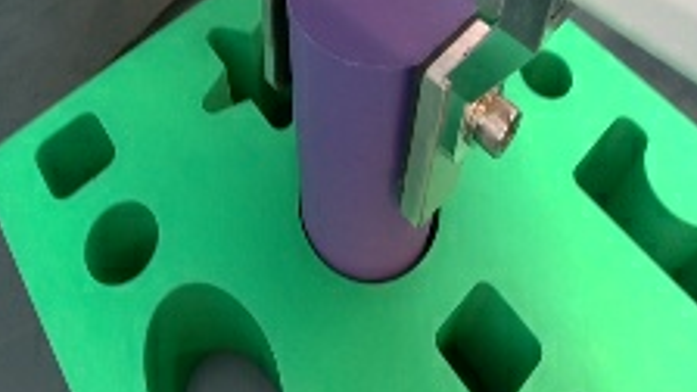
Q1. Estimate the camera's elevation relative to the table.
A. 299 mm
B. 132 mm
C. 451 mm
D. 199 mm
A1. D.

